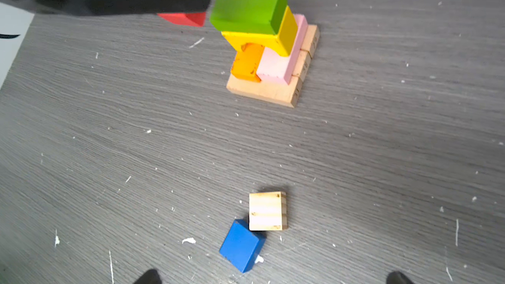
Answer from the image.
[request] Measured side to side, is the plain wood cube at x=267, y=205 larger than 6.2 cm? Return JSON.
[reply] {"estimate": false}
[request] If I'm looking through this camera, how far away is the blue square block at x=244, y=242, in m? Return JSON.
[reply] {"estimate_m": 0.219}
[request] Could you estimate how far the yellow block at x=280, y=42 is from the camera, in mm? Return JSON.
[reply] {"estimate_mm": 214}
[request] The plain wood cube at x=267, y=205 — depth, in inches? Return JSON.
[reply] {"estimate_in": 8.7}
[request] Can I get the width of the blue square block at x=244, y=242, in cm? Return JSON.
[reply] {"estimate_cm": 3.1}
